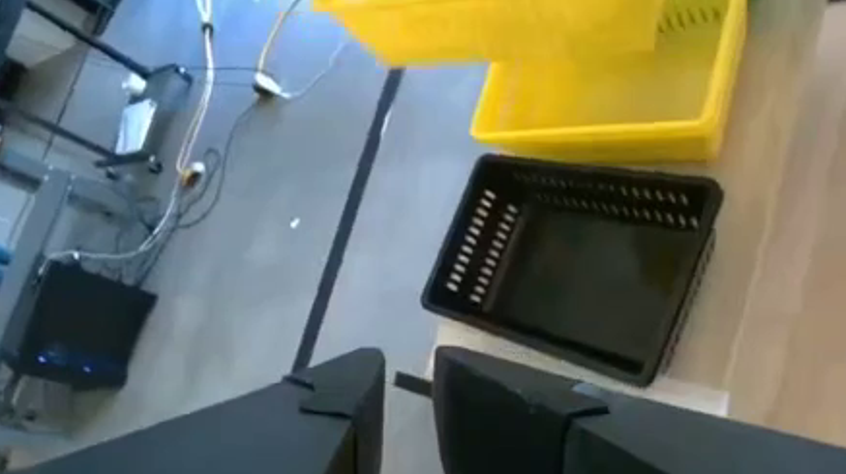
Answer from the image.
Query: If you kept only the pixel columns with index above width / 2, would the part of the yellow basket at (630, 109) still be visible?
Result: yes
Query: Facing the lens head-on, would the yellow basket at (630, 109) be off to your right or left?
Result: left
